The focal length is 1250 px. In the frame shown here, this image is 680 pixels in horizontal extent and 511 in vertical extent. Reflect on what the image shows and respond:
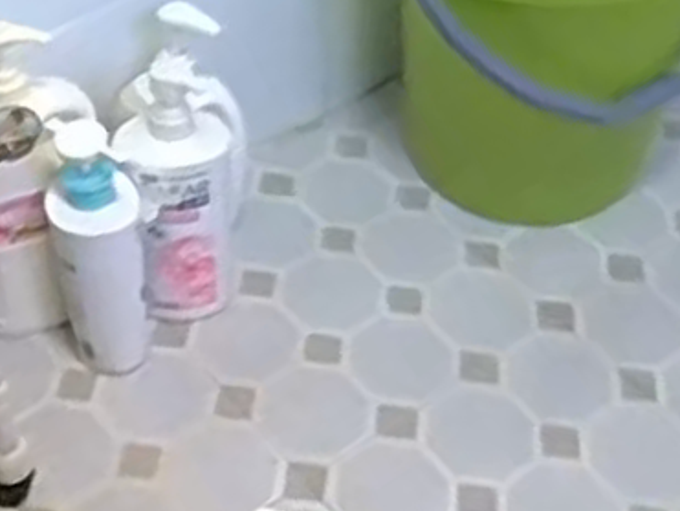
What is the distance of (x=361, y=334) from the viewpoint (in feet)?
3.73

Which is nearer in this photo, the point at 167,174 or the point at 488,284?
the point at 167,174

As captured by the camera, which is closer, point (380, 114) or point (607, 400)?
point (607, 400)

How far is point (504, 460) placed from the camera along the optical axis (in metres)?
1.05

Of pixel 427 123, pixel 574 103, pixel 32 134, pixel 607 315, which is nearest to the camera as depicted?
pixel 32 134

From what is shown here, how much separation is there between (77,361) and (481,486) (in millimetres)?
355

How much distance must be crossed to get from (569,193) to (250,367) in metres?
0.37

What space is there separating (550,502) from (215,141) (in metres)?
0.40

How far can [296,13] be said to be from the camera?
1252 mm

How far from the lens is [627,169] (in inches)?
49.22

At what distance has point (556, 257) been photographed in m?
1.21

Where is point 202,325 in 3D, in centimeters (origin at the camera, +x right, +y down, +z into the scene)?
(-12.5, 6.3, 113.6)

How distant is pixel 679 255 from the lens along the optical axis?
121.7 centimetres

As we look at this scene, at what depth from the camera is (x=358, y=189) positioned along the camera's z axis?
48.68 inches

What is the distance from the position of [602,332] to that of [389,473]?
0.25 m

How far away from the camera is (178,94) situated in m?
0.99

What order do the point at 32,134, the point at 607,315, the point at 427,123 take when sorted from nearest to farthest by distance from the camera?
the point at 32,134, the point at 607,315, the point at 427,123

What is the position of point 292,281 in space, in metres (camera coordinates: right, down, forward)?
(-0.045, 0.024, 1.179)

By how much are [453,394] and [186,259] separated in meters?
0.26

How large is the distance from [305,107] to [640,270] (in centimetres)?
37.7

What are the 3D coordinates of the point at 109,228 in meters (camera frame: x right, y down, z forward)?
(-0.179, -0.021, 0.961)

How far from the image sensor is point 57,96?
98.3cm
